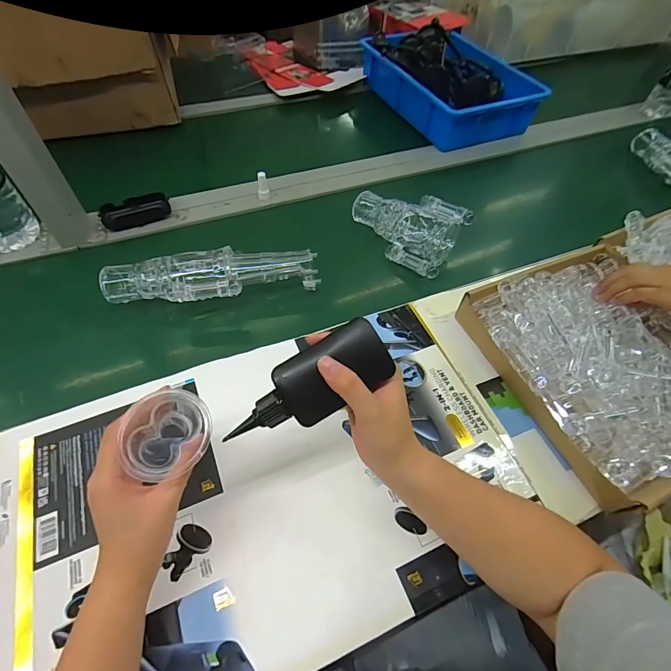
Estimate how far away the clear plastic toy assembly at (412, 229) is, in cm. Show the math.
Edges: (356, 197), (453, 247)
True size ~ 18.4 cm
Size in pixels = sqrt((453 - 356)**2 + (247 - 197)**2) = 109 px
Focal length ~ 380 px
Distance from the camera = focal length * true size / size in pixels = 380 * 18.4 / 109 = 64.1 cm
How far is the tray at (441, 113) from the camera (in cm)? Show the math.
Edges: (364, 39), (523, 133)
True size ~ 44.6 cm
Size in pixels = sqrt((523 - 364)**2 + (133 - 39)**2) = 185 px
Distance from the camera = focal length * true size / size in pixels = 380 * 44.6 / 185 = 91.6 cm
